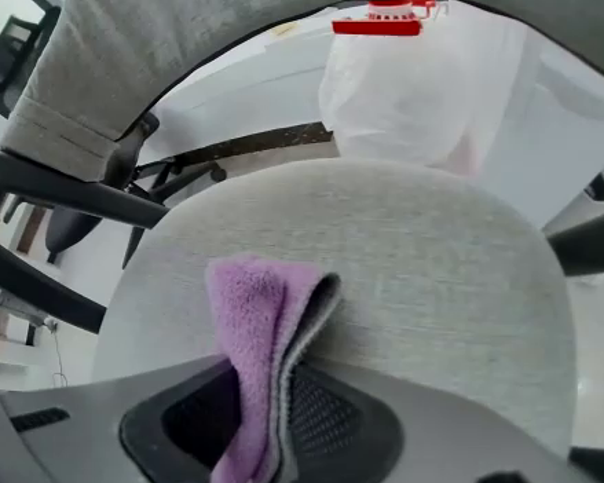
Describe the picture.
A gripper holds a folded purple and grey cloth over the light grey seat of a chair, with a white plastic bag and something red in the background.
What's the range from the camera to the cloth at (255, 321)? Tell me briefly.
About 3.5 inches.
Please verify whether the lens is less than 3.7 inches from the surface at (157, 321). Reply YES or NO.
NO.
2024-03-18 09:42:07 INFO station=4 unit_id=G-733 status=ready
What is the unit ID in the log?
The unit ID is G-733.
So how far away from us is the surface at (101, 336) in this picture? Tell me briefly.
6.0 inches or so.
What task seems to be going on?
Handling a cloth over a chair
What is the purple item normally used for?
It is a cloth, normally used for wiping and cleaning surfaces.
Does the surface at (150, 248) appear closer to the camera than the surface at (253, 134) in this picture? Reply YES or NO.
YES.
